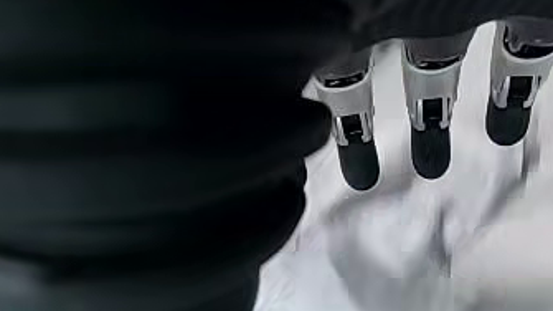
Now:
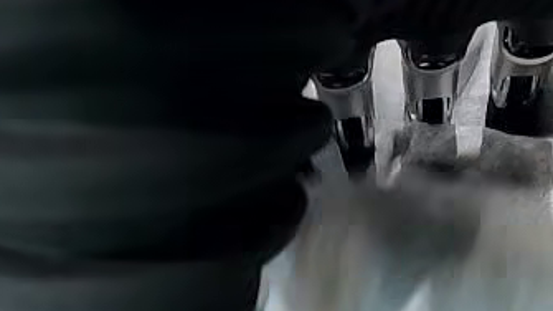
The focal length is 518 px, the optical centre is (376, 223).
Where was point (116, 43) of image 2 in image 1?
on the gripper
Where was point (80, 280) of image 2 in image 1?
on the gripper
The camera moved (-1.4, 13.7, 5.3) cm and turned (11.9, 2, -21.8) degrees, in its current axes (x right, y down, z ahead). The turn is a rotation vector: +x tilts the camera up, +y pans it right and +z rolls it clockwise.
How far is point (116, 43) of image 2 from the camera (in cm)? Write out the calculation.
In image 1: it moves with the camera, so can't triangulate
Depth ≈ 4.7 cm
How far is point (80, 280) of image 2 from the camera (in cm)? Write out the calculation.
In image 1: it moves with the camera, so can't triangulate
Depth ≈ 5.9 cm
